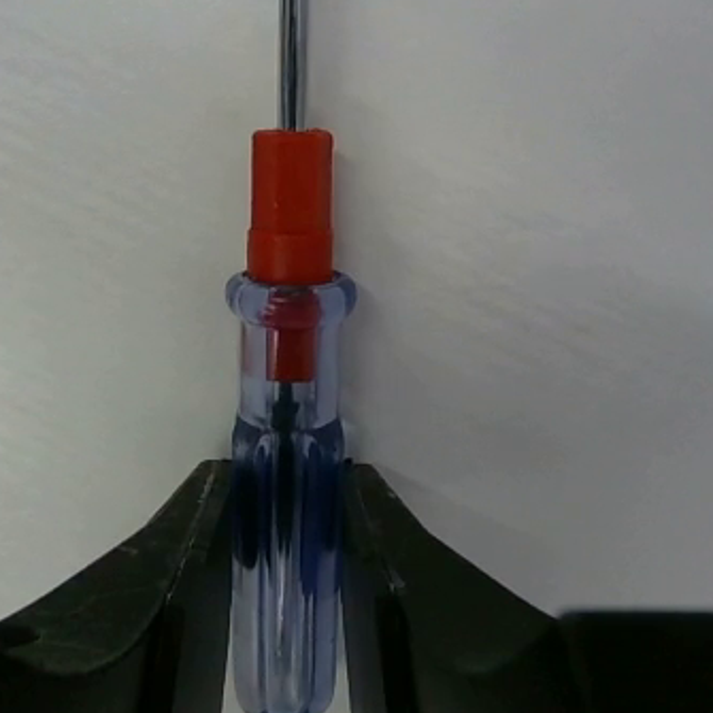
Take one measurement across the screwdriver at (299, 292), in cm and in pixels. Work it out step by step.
Real span ≈ 2.0 cm
Opposite edges: (226, 292), (354, 292)
Apparent span = 354 − 226 = 128 px
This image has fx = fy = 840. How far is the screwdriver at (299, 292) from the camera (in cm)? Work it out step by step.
Depth = focal length × real span / apparent span = 840 × 2.0 / 128 = 13.1 cm
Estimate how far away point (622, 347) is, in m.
0.14
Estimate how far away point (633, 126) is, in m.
0.13
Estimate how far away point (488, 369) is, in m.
0.14
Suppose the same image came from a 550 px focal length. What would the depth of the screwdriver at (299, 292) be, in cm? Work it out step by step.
Depth = focal length × real span / apparent span = 550 × 2.0 / 128 = 8.6 cm
